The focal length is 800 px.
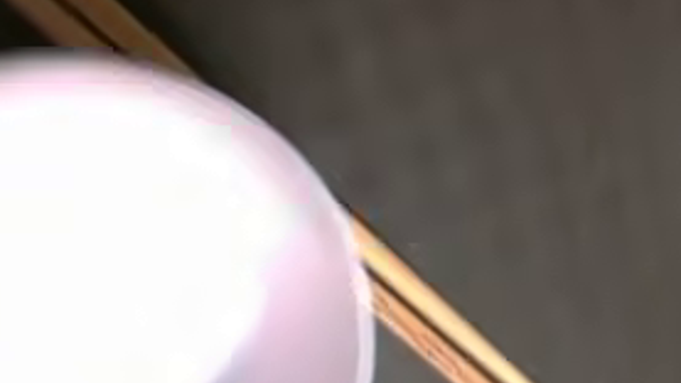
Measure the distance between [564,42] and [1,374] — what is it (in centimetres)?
17.1

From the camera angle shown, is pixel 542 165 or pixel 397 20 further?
pixel 542 165

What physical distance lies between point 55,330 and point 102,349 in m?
0.012

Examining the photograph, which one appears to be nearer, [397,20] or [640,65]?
[397,20]

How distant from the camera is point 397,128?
21.7cm

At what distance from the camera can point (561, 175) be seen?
23.8 centimetres

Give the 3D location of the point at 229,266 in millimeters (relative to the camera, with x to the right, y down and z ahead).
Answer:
(-25, 17, 177)

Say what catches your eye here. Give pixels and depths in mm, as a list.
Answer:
- chopsticks [441,332]: 228 mm
- pink bowl [47,352]: 170 mm

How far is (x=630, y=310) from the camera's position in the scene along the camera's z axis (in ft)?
0.833

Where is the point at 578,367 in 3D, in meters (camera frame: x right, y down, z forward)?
(0.071, 0.054, 0.249)

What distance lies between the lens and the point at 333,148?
210 mm

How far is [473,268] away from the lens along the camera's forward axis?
0.231 m

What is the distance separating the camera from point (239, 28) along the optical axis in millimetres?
197

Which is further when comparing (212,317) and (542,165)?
(542,165)

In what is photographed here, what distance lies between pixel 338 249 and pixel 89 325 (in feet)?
0.193

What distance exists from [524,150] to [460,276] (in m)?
0.039

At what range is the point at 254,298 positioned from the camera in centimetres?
17.8

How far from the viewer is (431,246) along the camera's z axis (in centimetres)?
22.5
